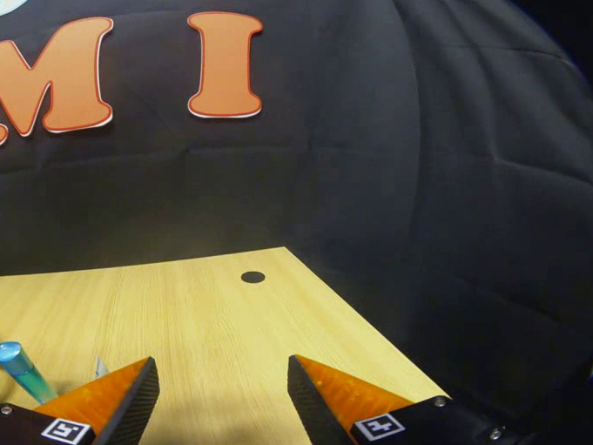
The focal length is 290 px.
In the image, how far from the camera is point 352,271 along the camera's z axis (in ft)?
2.980

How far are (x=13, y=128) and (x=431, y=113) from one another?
1039 mm

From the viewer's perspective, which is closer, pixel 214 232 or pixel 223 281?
pixel 223 281

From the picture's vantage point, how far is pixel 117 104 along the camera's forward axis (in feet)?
1.449

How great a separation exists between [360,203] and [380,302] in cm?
39.1

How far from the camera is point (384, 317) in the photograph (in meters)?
0.917

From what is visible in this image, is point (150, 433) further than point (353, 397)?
Yes

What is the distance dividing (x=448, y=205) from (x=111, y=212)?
0.871 meters

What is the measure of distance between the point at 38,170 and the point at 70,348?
1.424 feet

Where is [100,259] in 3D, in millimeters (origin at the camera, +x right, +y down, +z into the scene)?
(-475, 103, 561)

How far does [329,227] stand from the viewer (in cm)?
84.6

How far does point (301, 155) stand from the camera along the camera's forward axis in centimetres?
70.2

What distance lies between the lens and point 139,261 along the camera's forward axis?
2.021 ft

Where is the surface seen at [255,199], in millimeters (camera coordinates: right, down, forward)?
(-101, -64, 695)

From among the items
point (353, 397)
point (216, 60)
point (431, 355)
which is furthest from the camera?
point (431, 355)

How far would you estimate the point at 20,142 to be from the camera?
35.0 centimetres

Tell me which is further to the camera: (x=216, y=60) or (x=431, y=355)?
(x=431, y=355)

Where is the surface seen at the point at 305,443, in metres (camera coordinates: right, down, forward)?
(0.038, 0.288, 0.233)

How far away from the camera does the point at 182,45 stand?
453mm

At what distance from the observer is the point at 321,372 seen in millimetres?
123

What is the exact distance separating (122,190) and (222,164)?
238 mm

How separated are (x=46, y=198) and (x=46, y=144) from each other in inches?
5.57

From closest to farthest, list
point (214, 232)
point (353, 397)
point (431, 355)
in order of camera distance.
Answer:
1. point (353, 397)
2. point (214, 232)
3. point (431, 355)
